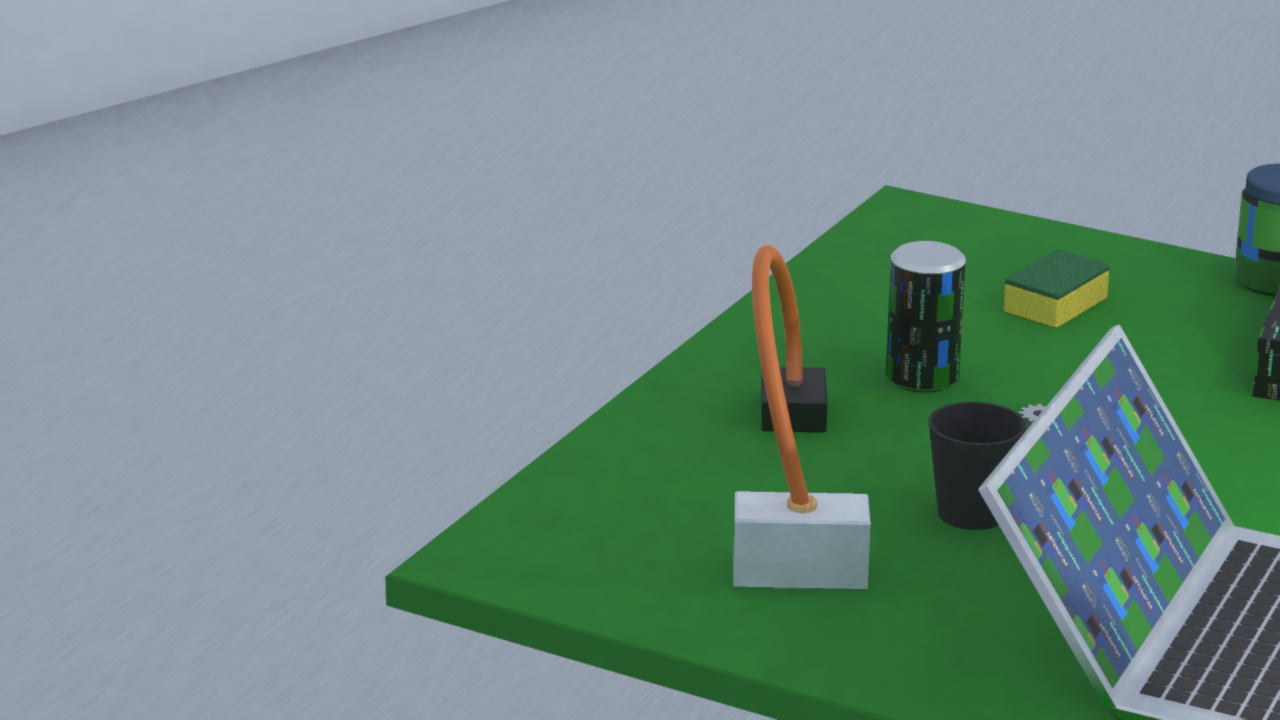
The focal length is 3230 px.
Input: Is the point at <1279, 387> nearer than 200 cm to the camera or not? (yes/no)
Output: no
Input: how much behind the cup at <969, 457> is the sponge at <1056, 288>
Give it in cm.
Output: 39 cm
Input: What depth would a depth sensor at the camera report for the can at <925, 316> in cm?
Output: 284 cm
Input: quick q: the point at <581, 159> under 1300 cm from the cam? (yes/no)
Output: yes
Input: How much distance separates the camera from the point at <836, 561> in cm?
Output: 254 cm
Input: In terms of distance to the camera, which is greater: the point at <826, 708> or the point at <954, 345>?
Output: the point at <954, 345>
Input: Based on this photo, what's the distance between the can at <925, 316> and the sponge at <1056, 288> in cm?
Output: 21 cm
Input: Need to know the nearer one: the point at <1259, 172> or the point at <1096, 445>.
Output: the point at <1096, 445>
